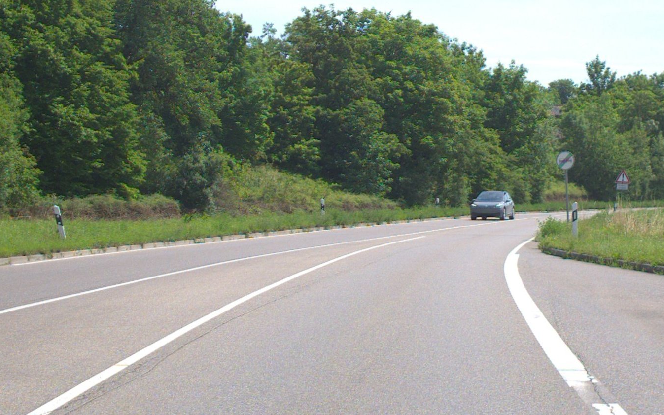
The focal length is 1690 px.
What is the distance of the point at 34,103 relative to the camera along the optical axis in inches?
2035

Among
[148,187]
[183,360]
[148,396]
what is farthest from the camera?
[148,187]

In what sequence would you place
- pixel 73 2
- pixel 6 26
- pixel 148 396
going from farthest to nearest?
pixel 73 2, pixel 6 26, pixel 148 396

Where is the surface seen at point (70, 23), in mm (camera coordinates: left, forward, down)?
(9365, 60686, -6546)

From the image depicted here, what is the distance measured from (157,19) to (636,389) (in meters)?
55.1

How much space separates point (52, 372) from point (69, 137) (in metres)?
46.0

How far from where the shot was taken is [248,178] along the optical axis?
7467cm

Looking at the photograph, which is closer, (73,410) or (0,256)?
(73,410)

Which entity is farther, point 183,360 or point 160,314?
point 160,314

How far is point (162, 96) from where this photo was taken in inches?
2695

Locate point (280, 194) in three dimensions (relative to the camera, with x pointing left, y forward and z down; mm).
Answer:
(2377, 77985, -602)

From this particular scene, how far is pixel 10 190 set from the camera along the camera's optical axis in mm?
50678

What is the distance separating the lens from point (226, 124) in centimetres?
7308

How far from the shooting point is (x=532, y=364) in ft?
48.8

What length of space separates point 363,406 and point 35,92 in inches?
1797

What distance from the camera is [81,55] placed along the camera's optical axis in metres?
61.6

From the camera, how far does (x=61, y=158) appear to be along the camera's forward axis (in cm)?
6042

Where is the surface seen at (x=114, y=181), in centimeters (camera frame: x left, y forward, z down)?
(857, 6667, -103)

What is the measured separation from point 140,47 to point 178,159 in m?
6.46

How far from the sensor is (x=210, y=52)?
232 ft

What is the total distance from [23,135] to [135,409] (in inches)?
1552

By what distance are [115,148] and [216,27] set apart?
405 inches

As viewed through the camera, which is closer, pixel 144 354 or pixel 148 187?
pixel 144 354
